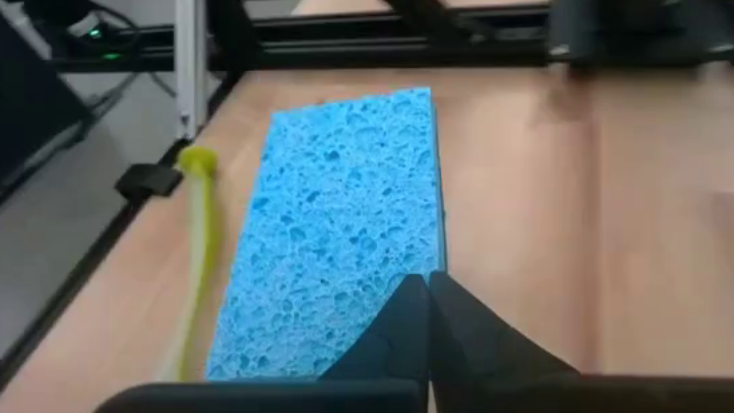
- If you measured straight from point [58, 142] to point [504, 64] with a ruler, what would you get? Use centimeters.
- 225 cm.
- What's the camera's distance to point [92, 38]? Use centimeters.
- 53 cm.
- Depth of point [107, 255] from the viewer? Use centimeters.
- 32 cm.
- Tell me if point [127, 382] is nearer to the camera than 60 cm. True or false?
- True.
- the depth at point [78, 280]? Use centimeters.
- 32 cm.
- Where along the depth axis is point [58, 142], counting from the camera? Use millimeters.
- 2023 mm.
